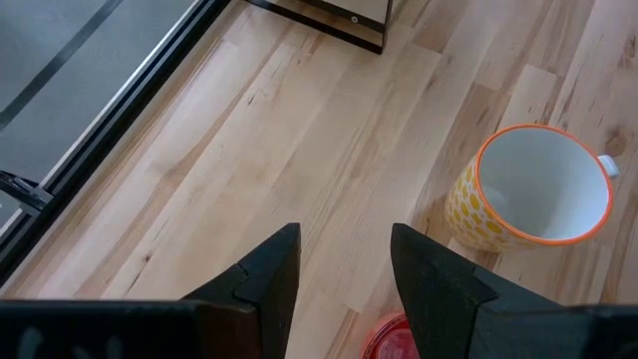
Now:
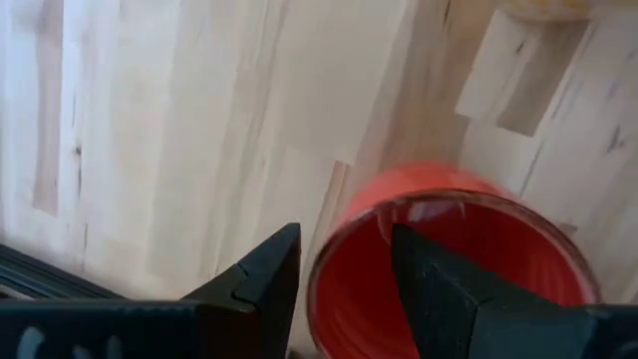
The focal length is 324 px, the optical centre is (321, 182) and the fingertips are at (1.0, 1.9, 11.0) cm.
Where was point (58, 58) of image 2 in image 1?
[169, 195]
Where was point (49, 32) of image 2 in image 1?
[172, 178]
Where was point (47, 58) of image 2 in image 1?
[160, 192]
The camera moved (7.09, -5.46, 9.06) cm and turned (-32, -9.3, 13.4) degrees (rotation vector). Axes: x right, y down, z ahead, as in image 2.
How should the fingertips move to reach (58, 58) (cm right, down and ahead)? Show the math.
Same point in image 1: (169, 195)
Lens distortion: small
With the camera's turn undone = (169, 195) rotated by (32, 9.3, -13.4) degrees = (202, 38)
Parallax in x = 202 - 58 = 144 px
Pixels from centre = 202 - 321 = -119 px
Depth = (focal length * move right - pixels from centre * move ahead) / parallax = (324 * 7.09 - (-119) * 9.06) / 144 = (2297.16 - (-1078.14)) / 144 = 3375.3 / 144 = 23.4 cm
Right of the camera ~ -19.2 cm
Down from the camera ~ -9.1 cm
From the fingertips = (right, down, depth) - fingertips = (-19.2, -9.1, 23.4) - (1.0, 1.9, 11.0) = (-20.2, -11.0, 12.4) cm
Between the fingers? no
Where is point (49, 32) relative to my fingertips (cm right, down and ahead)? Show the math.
Same point in image 1: (172, 178)
Lens distortion: small
With the camera's turn undone = (172, 178) rotated by (32, 9.3, -13.4) degrees = (197, 18)
Parallax in x = 197 - 49 = 148 px
Pixels from centre = 197 - 321 = -124 px
Depth = (focal length * move right - pixels from centre * move ahead) / parallax = (324 * 7.09 - (-124) * 9.06) / 148 = (2297.16 - (-1123.44)) / 148 = 3420.6 / 148 = 23.1 cm
Right of the camera ~ -19.6 cm
Down from the camera ~ -10.8 cm
From the fingertips = (right, down, depth) - fingertips = (-19.6, -10.8, 23.1) - (1.0, 1.9, 11.0) = (-20.6, -12.7, 12.1) cm
Between the fingers? no
